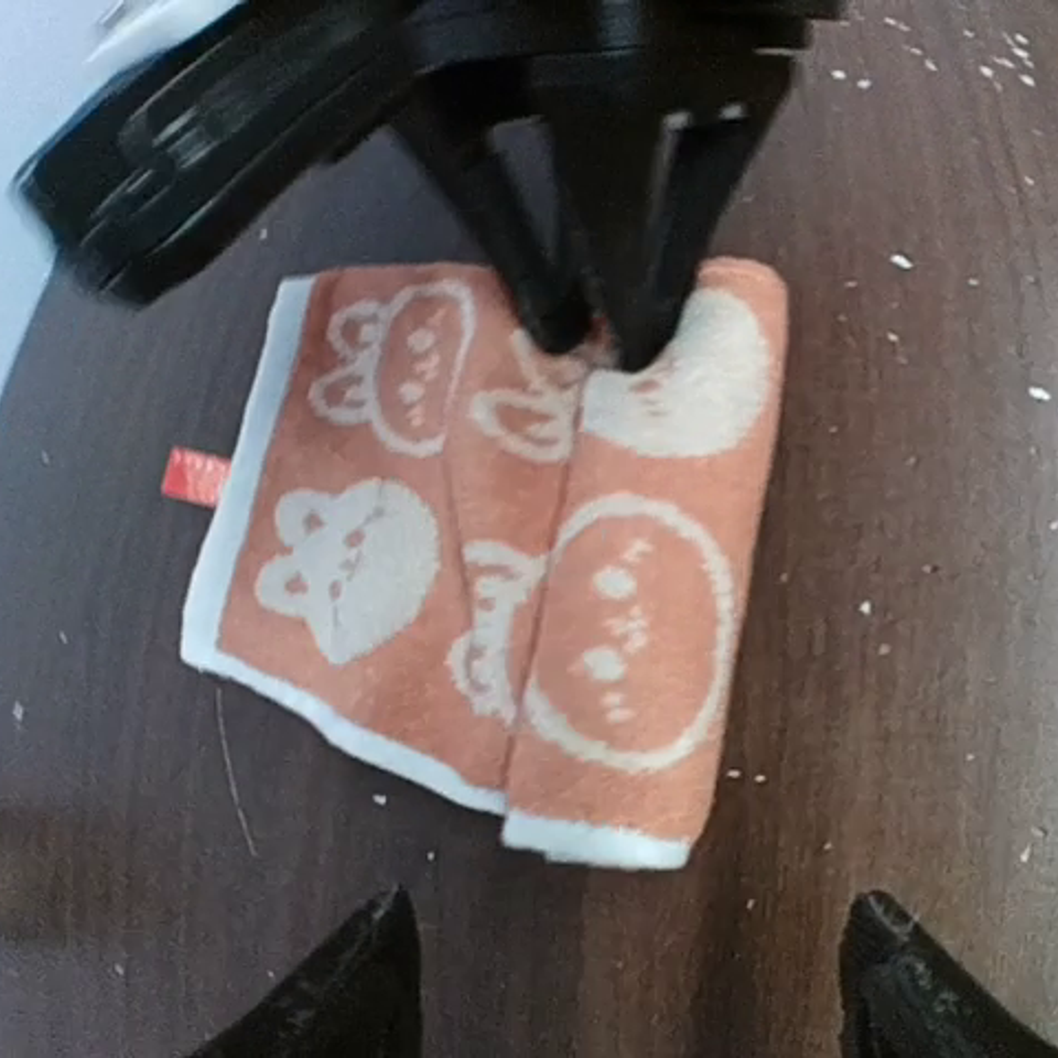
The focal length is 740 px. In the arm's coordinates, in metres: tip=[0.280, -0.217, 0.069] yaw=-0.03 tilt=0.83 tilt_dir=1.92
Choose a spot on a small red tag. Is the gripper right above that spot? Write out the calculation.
Small red tag: pixel (197, 474)
Going straight down, the gripper lands at: (734, 887)
Gap right in the picture ≈ -0.194 m
Gap up in the picture ≈ 0.127 m
Picture right, in the arm's axes = (cos(yaw), sin(yaw)) = (cos(-0.03), sin(-0.03)) = (1.000, -0.030)
Picture up, in the arm's axes = (-sin(yaw), cos(yaw)) = (0.030, 1.000)
Move = gap right × picture right + gap up × picture up = -0.194 × (1.000, -0.030) + 0.127 × (0.030, 1.000) = (-0.190, 0.133) m
Goal = tip + move = (0.280, -0.217) + (-0.190, 0.133) = (0.090, -0.084) m
Length of the move = √((-0.190)² + 0.133²) = 0.232 m
Lined up (within 0.02 m)? 0.232 ≥ 0.02, so no
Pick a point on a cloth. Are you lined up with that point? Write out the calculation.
Cloth: pixel (477, 552)
Going straight down, the gripper lands at: (734, 887)
Gap right in the picture ≈ -0.049 m
Gap up in the picture ≈ 0.073 m
Picture right, in the arm's axes = (cos(yaw), sin(yaw)) = (cos(-0.03), sin(-0.03)) = (1.000, -0.030)
Picture up, in the arm's axes = (-sin(yaw), cos(yaw)) = (0.030, 1.000)
Move = gap right × picture right + gap up × picture up = -0.049 × (1.000, -0.030) + 0.073 × (0.030, 1.000) = (-0.047, 0.074) m
Goal = tip + move = (0.280, -0.217) + (-0.047, 0.074) = (0.233, -0.143) m
Length of the move = √((-0.047)² + 0.074²) = 0.088 m
Lined up (within 0.02 m)? 0.088 ≥ 0.02, so no
